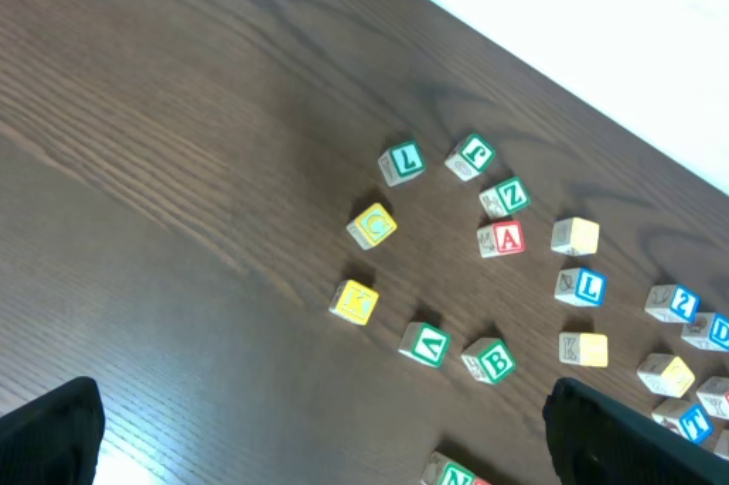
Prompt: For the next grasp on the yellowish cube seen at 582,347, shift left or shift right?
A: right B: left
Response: A

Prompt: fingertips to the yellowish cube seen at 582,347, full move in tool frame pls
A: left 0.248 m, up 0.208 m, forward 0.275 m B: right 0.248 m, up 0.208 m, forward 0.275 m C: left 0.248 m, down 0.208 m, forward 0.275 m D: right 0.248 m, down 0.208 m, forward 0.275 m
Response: D

